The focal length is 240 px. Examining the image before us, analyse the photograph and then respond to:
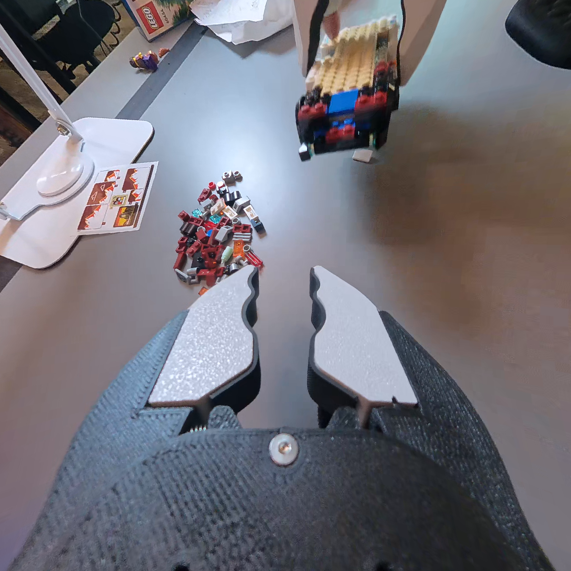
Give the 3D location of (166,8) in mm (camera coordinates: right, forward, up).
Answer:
(-201, 404, 466)

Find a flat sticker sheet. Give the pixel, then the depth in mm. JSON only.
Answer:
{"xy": [117, 197], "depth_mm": 274}

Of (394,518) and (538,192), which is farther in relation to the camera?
(538,192)

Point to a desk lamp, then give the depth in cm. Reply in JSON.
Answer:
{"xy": [74, 173], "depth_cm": 29.4}

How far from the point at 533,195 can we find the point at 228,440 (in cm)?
25.5

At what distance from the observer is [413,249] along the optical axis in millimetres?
183

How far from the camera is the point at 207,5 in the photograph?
1.316 feet

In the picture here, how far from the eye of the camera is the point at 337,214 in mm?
208

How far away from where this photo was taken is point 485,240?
17.4cm

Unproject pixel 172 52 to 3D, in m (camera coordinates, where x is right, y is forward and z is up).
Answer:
(-0.184, 0.391, 0.379)

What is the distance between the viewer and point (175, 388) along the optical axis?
0.065m

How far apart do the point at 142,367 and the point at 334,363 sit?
57mm

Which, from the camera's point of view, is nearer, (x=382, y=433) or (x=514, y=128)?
(x=382, y=433)

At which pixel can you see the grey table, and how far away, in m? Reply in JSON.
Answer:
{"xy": [432, 247], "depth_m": 0.180}

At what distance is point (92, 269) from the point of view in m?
0.242

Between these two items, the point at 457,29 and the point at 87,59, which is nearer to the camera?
the point at 457,29

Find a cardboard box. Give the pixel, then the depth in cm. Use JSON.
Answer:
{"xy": [160, 18], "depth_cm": 40.9}

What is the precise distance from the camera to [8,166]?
13.92 inches

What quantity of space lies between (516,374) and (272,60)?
1.396 ft

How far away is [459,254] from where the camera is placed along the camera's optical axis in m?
0.174

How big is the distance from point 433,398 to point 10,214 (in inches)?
17.13
